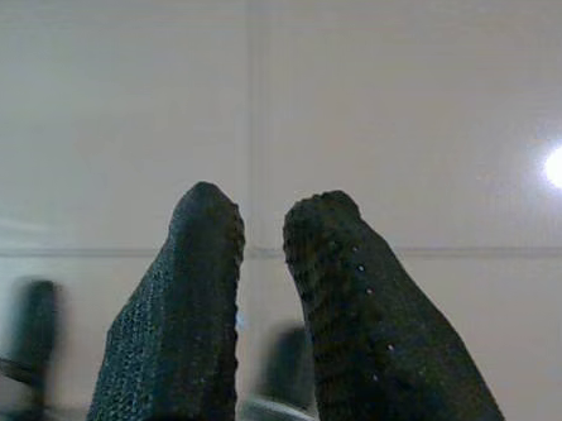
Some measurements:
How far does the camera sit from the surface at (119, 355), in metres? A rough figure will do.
0.07 metres

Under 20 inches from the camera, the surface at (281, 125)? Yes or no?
no

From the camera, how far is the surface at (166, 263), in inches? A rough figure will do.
3 inches

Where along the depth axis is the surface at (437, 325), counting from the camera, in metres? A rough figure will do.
0.07 metres

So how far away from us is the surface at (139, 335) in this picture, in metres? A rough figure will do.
0.07 metres

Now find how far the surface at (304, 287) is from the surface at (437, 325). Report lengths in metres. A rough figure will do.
0.03 metres

